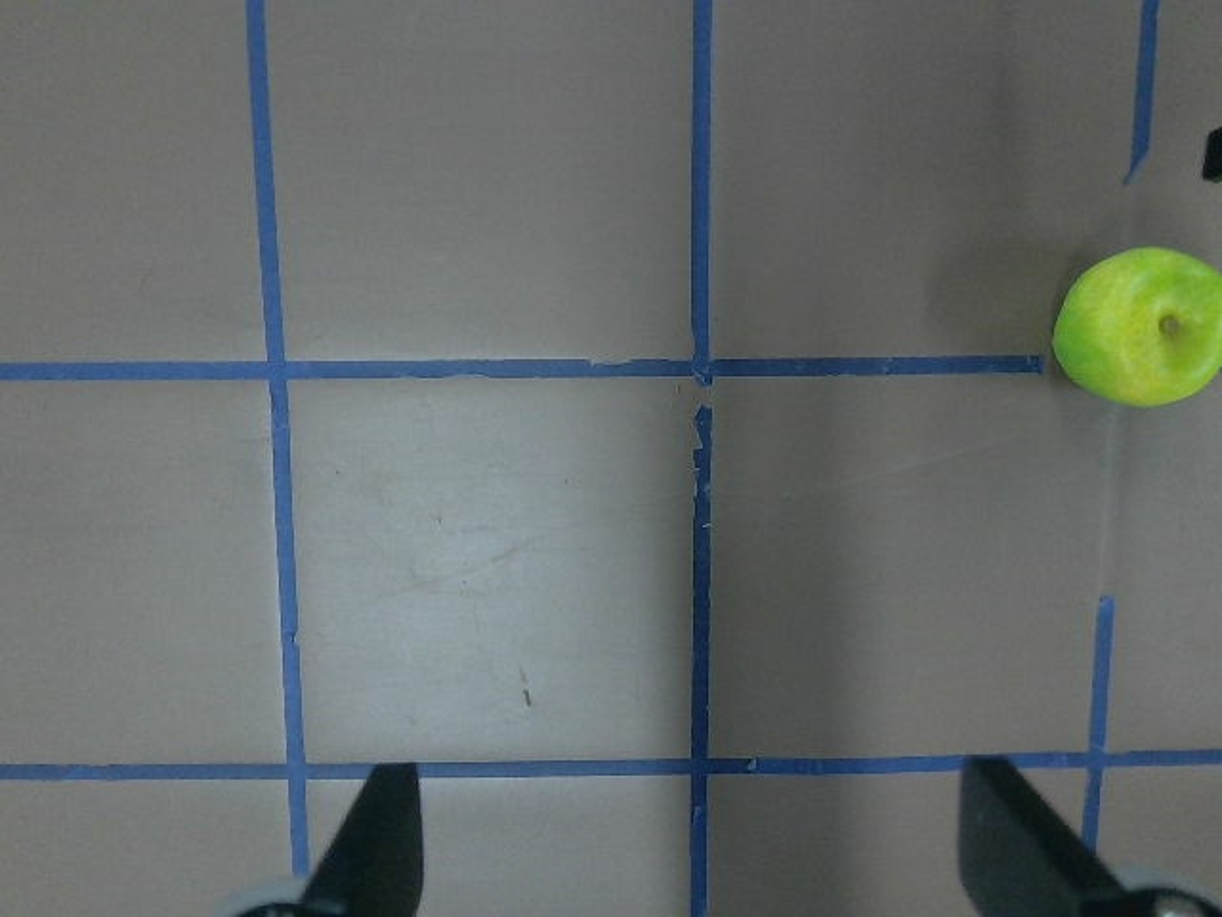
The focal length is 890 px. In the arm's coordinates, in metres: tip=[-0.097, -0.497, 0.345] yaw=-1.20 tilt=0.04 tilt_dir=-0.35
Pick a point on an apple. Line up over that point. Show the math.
Apple: pixel (1138, 323)
Where the gripper would land: (628, 508)
Error right in the image ≈ 0.252 m
Error up in the image ≈ 0.095 m
Image right, in the arm's axes = (cos(yaw), sin(yaw)) = (cos(-1.20), sin(-1.20)) = (0.362, -0.932)
Image up, in the arm's axes = (-sin(yaw), cos(yaw)) = (0.932, 0.362)
Move = error right × image right + error up × image up = 0.252 × (0.362, -0.932) + 0.095 × (0.932, 0.362) = (0.180, -0.200) m
New position = tip + move = (-0.097, -0.497) + (0.180, -0.200) = (0.083, -0.697) m
Length of the move = √(0.180² + (-0.200)²) = 0.269 m
Lined up before the move (within 0.02 m)? 0.269 ≥ 0.02, so no
